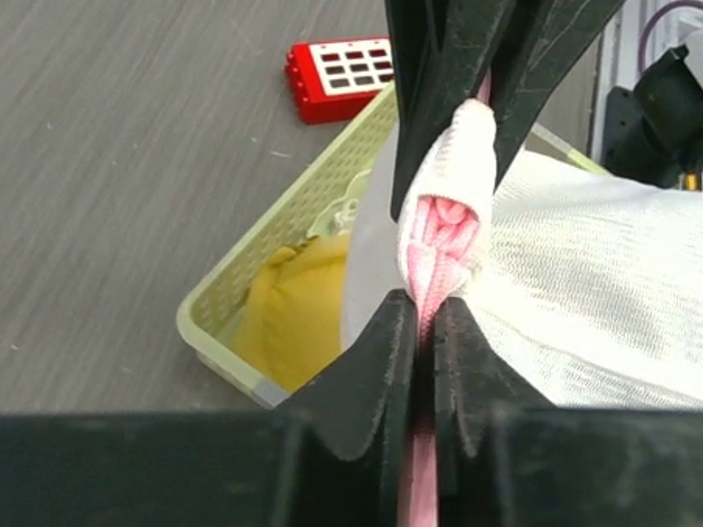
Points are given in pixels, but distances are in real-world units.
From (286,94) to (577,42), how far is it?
0.479m

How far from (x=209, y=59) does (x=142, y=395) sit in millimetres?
295

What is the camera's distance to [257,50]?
609 mm

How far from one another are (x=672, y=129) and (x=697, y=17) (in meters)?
0.351

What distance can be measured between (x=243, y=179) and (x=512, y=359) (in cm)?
41.9

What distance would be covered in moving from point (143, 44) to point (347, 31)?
0.184 metres

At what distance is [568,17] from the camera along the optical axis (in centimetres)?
13.5

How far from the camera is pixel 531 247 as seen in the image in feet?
0.570

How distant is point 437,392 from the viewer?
0.089 meters

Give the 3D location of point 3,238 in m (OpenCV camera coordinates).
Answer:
(-0.240, -0.018, 0.497)

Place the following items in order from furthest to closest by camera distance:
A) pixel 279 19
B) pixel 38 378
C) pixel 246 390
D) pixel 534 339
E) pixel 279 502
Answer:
1. pixel 279 19
2. pixel 38 378
3. pixel 246 390
4. pixel 534 339
5. pixel 279 502

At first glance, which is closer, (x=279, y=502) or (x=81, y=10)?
(x=279, y=502)

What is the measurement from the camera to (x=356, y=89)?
0.568 m

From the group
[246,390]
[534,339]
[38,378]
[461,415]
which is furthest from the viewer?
[38,378]

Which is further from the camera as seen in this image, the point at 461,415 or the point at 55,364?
the point at 55,364

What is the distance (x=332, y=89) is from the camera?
1.848 feet

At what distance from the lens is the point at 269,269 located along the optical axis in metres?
0.494

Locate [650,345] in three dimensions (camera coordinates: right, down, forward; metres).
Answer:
(0.078, 0.022, 0.169)

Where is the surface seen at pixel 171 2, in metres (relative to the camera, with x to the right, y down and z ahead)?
(-0.161, -0.237, 0.617)

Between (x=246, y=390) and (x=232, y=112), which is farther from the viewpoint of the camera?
(x=232, y=112)

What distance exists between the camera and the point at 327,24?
0.639 m

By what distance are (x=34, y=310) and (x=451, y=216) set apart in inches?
16.30

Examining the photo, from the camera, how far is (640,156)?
57.9 centimetres
